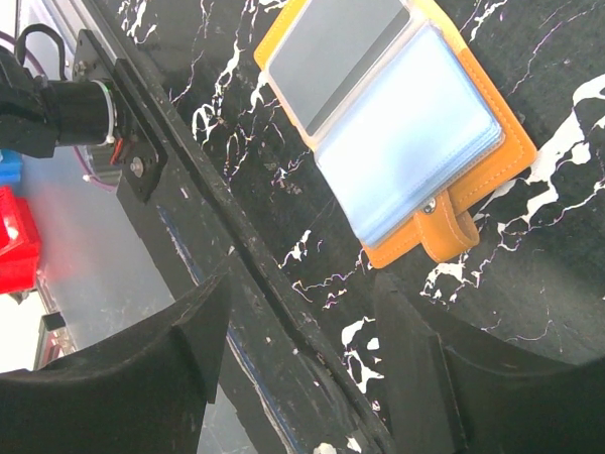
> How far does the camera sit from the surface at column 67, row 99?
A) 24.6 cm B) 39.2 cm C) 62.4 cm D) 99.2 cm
B) 39.2 cm
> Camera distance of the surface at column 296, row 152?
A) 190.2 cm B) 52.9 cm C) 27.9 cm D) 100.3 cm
C) 27.9 cm
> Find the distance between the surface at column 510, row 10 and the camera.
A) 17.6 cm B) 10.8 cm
A) 17.6 cm
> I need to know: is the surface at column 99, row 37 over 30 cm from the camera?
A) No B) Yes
B) Yes
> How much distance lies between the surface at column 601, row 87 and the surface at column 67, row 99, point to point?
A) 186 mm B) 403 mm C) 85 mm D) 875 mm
B) 403 mm
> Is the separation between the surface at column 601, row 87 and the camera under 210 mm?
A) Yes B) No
A) Yes
